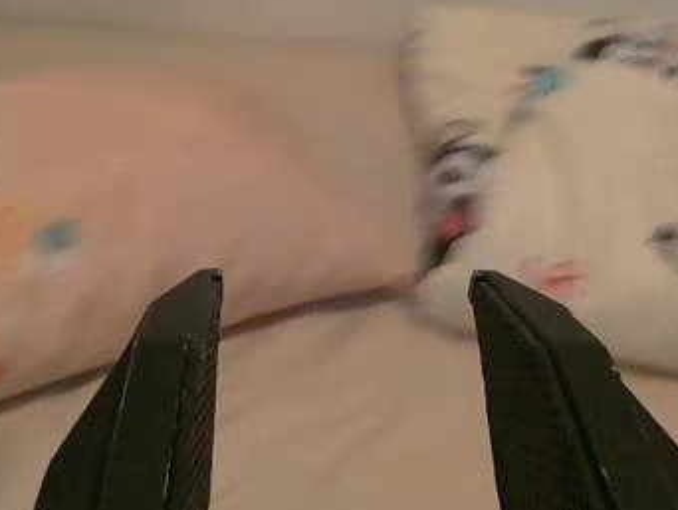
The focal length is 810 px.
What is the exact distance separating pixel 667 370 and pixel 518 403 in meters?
0.582

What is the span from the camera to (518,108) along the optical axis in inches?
30.23

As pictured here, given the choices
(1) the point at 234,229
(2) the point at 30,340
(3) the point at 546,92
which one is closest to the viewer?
(2) the point at 30,340

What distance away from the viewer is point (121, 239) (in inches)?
21.62

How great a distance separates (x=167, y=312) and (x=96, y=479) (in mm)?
25

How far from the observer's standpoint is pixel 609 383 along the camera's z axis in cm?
8.6

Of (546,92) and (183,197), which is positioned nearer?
(183,197)

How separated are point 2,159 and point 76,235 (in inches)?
3.33

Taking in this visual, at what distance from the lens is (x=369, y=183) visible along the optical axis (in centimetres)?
83.8

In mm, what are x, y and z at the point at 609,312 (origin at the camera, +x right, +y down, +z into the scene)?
(197, 41, 611)

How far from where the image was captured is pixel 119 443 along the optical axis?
0.246 ft

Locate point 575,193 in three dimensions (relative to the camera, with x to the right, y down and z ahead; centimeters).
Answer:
(18.7, -5.0, 65.5)

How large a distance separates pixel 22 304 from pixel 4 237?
0.048 metres

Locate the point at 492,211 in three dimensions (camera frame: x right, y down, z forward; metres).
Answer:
(0.120, -0.036, 0.647)

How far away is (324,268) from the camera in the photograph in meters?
0.627

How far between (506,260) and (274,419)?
214 millimetres

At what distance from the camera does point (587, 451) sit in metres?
0.079

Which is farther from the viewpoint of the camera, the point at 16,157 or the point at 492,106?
the point at 492,106

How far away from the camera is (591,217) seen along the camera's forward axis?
0.640 meters

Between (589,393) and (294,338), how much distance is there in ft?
1.804

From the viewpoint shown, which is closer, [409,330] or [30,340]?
[30,340]

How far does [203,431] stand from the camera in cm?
9.3

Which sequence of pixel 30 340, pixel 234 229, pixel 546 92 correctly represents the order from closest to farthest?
pixel 30 340
pixel 234 229
pixel 546 92
